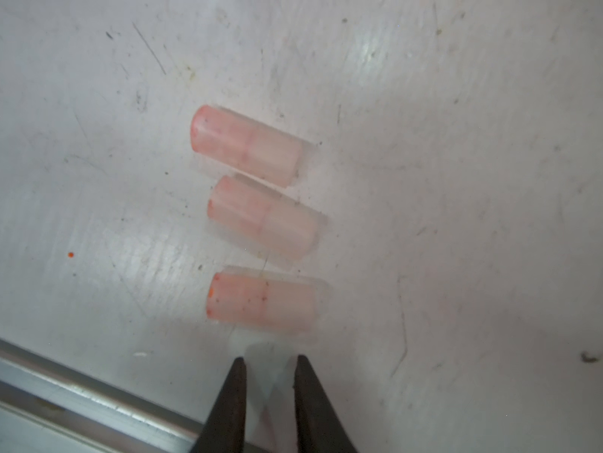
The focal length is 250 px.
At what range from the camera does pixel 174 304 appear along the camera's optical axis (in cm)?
9.2

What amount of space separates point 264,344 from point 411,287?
59 millimetres

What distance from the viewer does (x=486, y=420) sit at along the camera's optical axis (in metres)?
0.107

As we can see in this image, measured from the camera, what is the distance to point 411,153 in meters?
0.098

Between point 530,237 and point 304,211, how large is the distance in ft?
0.269

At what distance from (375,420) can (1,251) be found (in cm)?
15.9

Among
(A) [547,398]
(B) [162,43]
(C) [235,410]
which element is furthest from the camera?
(A) [547,398]

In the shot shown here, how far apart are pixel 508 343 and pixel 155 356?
0.134 m

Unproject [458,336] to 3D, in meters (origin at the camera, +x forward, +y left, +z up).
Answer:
(0.104, -0.057, -0.039)

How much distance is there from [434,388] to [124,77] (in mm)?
160

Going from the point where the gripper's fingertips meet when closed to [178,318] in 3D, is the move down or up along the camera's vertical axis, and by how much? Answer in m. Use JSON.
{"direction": "up", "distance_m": 0.017}

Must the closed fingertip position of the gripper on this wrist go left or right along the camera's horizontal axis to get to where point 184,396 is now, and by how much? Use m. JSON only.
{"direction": "left", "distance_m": 0.031}

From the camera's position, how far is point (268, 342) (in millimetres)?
97

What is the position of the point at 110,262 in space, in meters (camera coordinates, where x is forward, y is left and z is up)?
(0.089, 0.074, -0.013)

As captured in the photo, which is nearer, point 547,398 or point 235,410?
point 235,410

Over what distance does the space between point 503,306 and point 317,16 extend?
120mm

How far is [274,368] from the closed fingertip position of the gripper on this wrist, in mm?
6

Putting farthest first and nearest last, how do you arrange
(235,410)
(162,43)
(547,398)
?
(547,398), (162,43), (235,410)

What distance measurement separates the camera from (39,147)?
0.083 meters

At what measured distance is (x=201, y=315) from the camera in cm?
9.3

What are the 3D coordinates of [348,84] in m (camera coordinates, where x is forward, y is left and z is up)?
(0.095, -0.016, 0.048)

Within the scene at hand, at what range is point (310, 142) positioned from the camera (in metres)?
0.094

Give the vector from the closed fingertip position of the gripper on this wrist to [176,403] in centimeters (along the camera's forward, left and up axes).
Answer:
(0.1, 3.5, -1.5)

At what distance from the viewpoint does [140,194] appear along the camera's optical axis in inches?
3.49

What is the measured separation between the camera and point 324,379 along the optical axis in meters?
0.100

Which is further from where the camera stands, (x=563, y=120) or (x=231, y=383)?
(x=563, y=120)

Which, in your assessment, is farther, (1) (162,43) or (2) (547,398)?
(2) (547,398)
